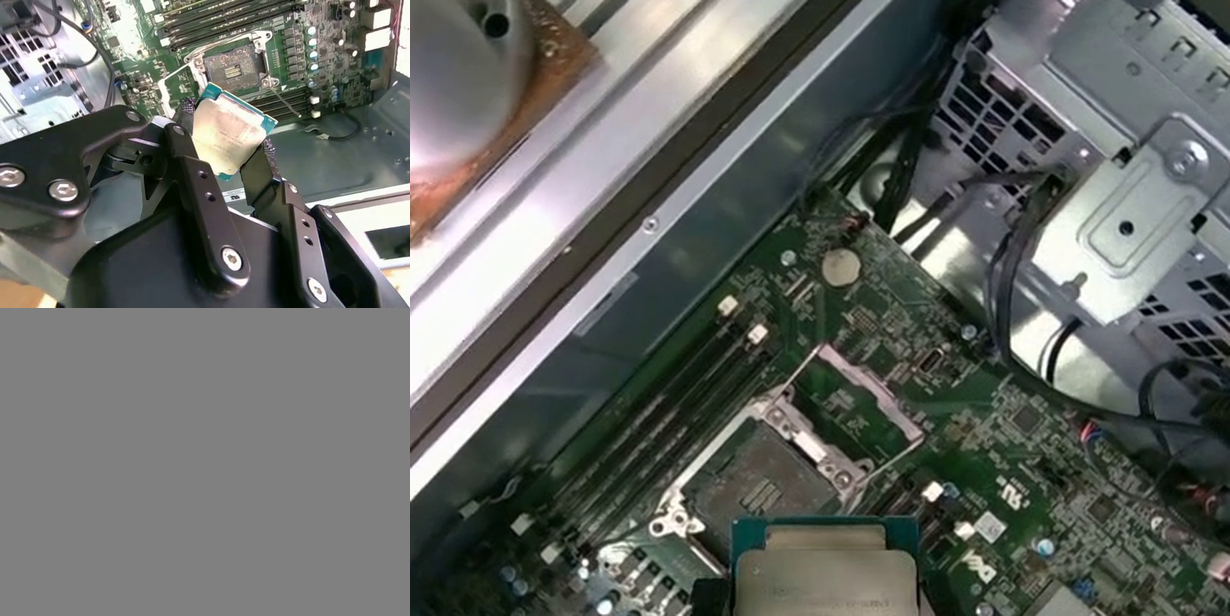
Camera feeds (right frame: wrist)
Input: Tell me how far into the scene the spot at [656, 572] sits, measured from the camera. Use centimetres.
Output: about 31.5 cm
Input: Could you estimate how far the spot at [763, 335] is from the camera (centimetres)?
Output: about 31.8 cm
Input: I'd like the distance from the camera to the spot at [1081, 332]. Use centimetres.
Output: about 35.7 cm
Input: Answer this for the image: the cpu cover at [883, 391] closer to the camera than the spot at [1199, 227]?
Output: no
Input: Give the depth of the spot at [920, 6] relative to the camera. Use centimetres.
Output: about 27.5 cm
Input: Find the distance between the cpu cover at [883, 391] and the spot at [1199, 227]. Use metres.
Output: about 0.156 m
